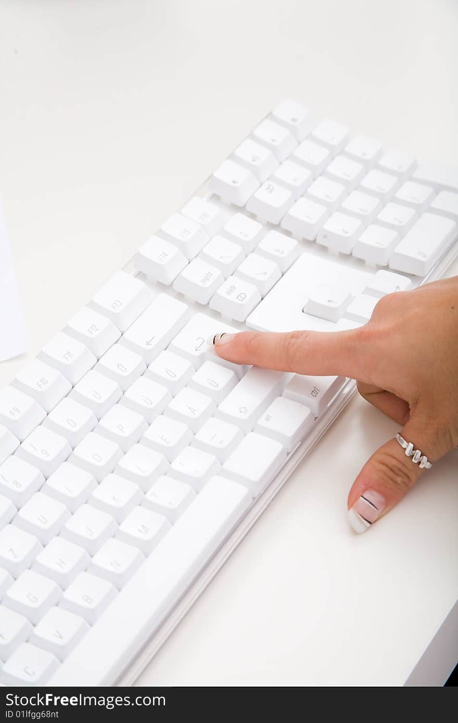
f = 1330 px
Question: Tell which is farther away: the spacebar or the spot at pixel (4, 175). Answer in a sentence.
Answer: The spot at pixel (4, 175) is farther.

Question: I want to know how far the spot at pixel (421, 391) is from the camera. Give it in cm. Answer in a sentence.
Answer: The depth is 55.9 cm.

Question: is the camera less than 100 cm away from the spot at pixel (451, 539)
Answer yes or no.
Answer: Yes.

